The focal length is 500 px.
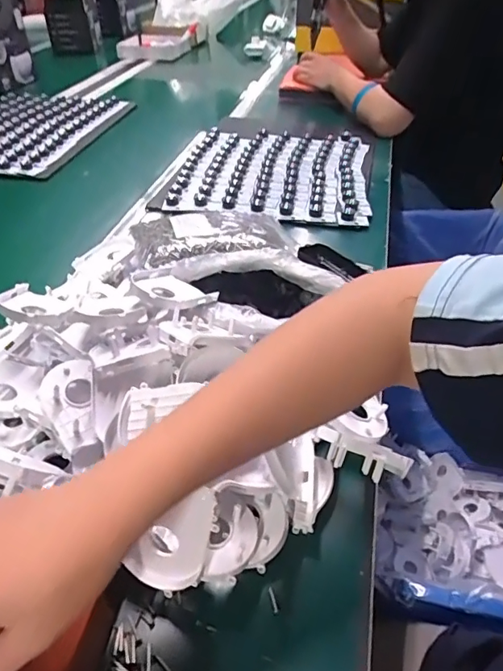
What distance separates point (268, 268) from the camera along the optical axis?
56.4 centimetres

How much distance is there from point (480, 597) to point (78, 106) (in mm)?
1202

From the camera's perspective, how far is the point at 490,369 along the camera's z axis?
256 mm

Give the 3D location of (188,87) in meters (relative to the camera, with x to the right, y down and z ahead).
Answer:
(-0.208, -0.814, 1.637)

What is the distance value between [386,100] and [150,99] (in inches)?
33.01

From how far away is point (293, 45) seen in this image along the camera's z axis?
1.589 metres

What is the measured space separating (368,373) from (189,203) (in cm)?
58.6

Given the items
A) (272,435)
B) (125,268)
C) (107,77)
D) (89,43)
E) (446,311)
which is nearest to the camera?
(446,311)

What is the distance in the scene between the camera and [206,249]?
652 millimetres

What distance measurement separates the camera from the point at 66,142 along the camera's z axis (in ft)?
3.315

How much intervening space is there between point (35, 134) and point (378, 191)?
2.305ft

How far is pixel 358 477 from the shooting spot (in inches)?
17.27

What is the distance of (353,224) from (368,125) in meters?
0.421

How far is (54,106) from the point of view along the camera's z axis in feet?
3.751

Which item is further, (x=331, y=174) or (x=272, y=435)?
(x=331, y=174)

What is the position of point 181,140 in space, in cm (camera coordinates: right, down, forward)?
(-23.0, -64.3, 164.7)

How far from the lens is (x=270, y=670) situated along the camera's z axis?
0.329 metres

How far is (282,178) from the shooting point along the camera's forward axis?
0.878 m

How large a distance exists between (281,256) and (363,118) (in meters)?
0.678

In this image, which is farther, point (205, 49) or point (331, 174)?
point (205, 49)

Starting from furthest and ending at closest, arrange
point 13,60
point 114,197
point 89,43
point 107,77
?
point 89,43, point 107,77, point 13,60, point 114,197

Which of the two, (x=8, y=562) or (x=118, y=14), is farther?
(x=118, y=14)

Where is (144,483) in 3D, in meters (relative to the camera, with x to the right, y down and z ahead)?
(-0.055, 0.077, 0.258)
